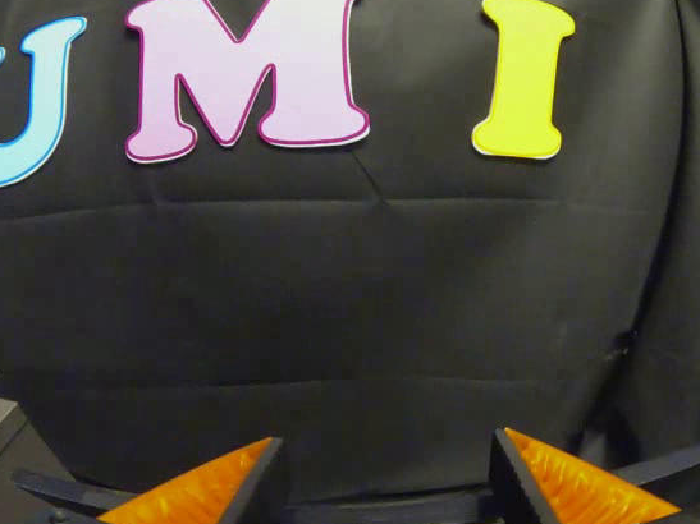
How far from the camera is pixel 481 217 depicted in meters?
0.612

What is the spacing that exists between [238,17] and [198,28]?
60mm

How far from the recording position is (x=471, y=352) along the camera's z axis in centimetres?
68.1

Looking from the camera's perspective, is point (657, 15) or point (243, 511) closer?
point (243, 511)

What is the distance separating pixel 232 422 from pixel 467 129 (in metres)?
0.690

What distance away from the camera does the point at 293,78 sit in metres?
0.527

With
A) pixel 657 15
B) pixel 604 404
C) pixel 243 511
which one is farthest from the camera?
pixel 604 404

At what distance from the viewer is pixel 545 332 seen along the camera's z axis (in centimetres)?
68.1

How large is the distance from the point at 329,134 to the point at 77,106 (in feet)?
1.339

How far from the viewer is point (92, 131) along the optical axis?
52.1 cm

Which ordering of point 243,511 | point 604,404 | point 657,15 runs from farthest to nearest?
point 604,404 → point 657,15 → point 243,511

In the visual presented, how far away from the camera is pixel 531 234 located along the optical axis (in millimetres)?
625

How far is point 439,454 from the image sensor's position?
75.3cm

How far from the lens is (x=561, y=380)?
28.26 inches

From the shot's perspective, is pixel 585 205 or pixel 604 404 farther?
pixel 604 404

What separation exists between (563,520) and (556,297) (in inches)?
25.95

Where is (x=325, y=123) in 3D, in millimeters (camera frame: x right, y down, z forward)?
(-37, -221, 553)

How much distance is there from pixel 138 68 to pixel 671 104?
0.898 m

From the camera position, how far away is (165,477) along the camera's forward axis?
0.734 metres

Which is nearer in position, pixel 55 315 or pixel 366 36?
pixel 366 36

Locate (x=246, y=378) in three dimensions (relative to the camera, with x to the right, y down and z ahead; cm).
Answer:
(-17.9, 22.4, 67.2)

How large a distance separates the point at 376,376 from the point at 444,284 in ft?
0.703

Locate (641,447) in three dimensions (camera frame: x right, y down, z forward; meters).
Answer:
(0.595, 0.437, 0.625)
